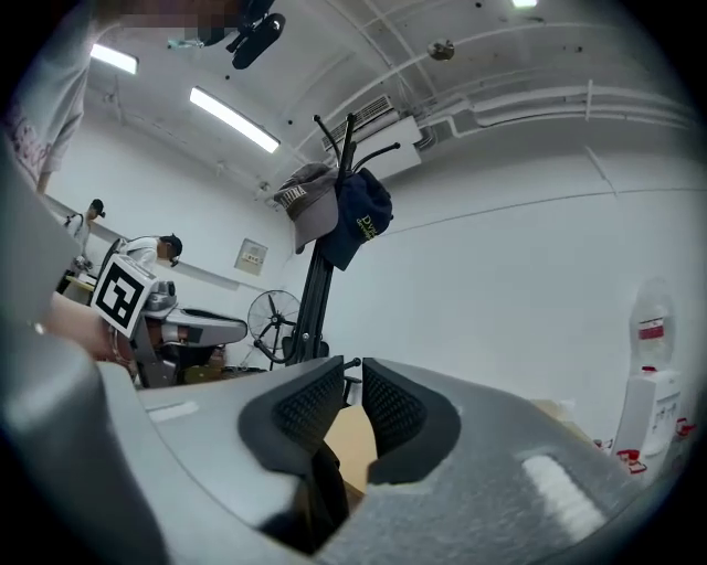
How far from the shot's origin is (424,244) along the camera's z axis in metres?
1.396

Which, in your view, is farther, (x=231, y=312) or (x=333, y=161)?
(x=231, y=312)

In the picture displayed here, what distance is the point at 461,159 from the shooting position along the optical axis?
1.337 metres

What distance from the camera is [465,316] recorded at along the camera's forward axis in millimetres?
1012

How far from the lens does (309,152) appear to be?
189.0 cm

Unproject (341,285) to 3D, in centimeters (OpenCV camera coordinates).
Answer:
(-13.8, 10.9, 193.5)

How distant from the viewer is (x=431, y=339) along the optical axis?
111.5cm

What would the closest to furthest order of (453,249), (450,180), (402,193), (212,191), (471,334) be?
(471,334), (453,249), (450,180), (402,193), (212,191)

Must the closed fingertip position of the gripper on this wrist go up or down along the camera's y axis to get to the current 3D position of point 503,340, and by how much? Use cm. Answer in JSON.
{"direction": "down", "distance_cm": 35.3}

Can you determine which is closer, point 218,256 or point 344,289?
point 344,289

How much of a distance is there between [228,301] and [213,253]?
796 mm

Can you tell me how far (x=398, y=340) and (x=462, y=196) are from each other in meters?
1.378

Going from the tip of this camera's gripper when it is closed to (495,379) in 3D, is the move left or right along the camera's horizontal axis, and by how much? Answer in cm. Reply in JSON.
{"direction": "right", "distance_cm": 88.6}

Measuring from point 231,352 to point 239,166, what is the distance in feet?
9.944

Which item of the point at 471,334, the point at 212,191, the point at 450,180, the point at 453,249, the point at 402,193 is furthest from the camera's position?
the point at 212,191

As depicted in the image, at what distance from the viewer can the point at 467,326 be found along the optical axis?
0.979m

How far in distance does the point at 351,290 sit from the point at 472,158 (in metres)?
1.892

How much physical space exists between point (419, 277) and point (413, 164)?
121.5cm

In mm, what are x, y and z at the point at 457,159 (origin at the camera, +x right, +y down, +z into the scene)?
(1090, -1221, 1366)

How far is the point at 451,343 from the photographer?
3.331 feet

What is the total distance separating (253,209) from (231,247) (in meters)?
0.809

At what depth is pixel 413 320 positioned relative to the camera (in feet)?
4.113

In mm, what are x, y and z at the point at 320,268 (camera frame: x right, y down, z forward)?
(-67, -15, 335)

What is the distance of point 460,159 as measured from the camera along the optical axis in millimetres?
1348

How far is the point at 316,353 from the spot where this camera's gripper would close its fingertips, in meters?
0.236

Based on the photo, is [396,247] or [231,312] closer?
[396,247]

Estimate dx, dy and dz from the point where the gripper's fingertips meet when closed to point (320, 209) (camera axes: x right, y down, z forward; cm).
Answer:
(-5.7, -18.3, 20.2)
